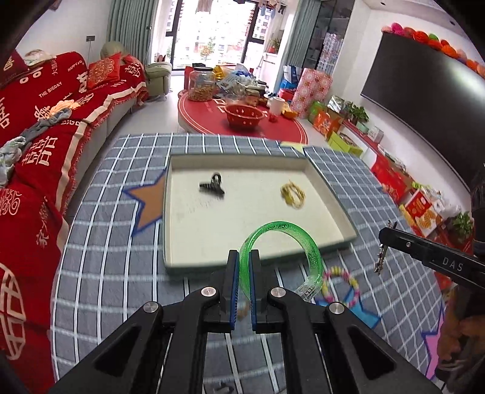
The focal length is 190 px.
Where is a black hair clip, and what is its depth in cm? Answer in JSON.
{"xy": [214, 186], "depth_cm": 30.2}
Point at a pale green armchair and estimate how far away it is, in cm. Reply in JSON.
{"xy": [157, 73], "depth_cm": 163.5}
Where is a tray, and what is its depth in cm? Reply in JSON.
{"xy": [202, 226], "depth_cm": 26.1}
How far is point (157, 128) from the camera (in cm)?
150.8
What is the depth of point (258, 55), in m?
3.445
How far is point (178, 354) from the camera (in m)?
0.041
